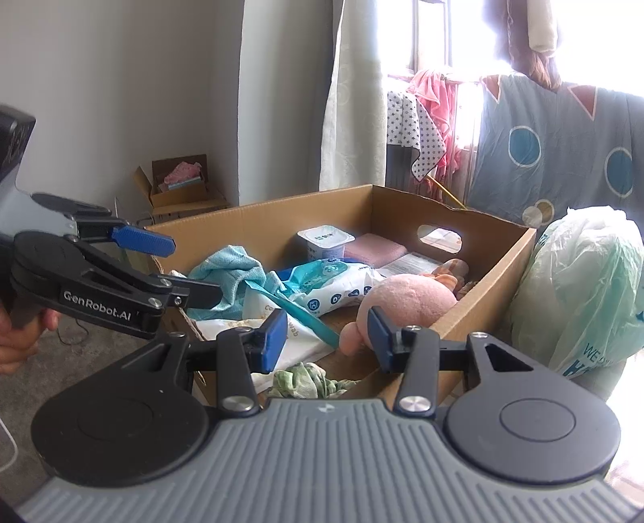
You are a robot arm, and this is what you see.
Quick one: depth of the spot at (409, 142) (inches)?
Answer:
About 44.8 inches.
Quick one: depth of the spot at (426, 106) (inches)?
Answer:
About 64.4 inches.
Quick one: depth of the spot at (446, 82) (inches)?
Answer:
About 55.4 inches.
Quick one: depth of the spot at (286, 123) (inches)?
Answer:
About 33.1 inches.
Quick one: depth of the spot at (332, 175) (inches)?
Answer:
About 33.5 inches.
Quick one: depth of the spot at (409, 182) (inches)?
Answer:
About 50.5 inches.
